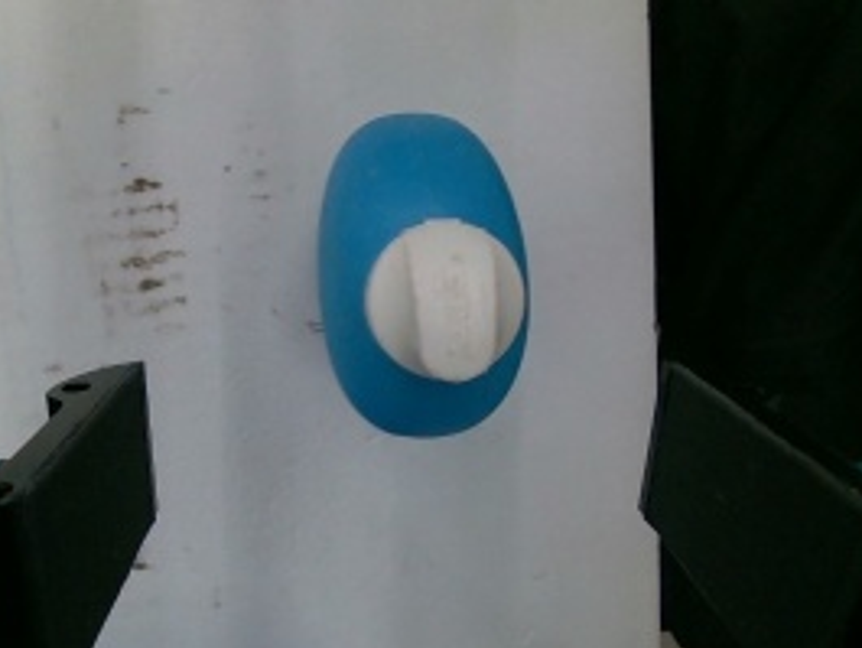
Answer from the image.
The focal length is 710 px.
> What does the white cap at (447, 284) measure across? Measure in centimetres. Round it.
Approximately 3 cm.
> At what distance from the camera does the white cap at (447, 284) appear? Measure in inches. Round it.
Approximately 5 in.
